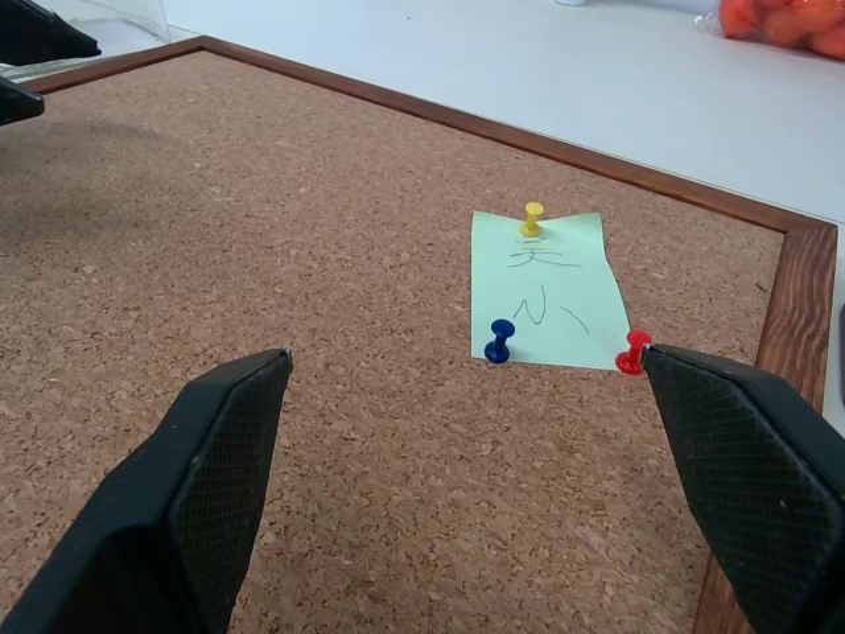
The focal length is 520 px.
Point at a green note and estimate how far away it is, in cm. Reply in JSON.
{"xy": [549, 292], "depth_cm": 17.5}
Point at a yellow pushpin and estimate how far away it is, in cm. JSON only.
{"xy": [532, 217], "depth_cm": 19.5}
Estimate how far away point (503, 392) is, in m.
0.146
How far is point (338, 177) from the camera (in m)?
0.225
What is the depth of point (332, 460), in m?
0.134
